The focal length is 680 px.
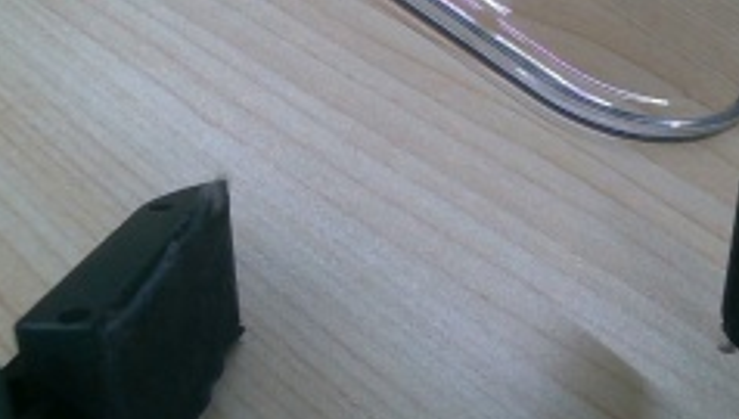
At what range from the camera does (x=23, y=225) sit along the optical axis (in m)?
0.113

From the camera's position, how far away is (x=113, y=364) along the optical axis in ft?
0.205

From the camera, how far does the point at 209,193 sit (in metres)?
0.085

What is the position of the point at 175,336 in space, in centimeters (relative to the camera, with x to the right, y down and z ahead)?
(-2.0, 1.3, 7.4)

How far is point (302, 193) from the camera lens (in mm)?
123

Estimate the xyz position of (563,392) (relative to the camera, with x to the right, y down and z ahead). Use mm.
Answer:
(32, 30, 111)

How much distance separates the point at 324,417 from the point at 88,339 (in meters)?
0.051

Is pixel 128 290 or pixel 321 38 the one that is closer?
pixel 128 290

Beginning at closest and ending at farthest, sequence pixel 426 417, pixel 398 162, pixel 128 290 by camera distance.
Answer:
pixel 128 290 < pixel 426 417 < pixel 398 162

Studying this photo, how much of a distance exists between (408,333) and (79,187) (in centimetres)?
6.0

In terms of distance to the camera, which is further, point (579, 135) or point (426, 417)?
point (579, 135)

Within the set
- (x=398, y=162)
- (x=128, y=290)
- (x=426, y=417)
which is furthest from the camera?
(x=398, y=162)

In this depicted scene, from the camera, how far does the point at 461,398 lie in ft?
0.357

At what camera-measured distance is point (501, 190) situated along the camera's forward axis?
12.9cm

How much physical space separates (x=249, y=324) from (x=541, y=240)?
55 mm

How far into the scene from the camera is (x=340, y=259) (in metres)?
0.118

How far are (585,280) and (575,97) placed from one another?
43 millimetres

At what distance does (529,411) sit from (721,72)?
9.9 centimetres

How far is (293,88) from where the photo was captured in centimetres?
13.4

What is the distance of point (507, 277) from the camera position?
12.0 cm

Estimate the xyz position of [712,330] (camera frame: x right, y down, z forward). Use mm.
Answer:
(63, 22, 121)

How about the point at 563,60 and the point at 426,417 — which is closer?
the point at 426,417

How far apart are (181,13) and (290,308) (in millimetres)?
67
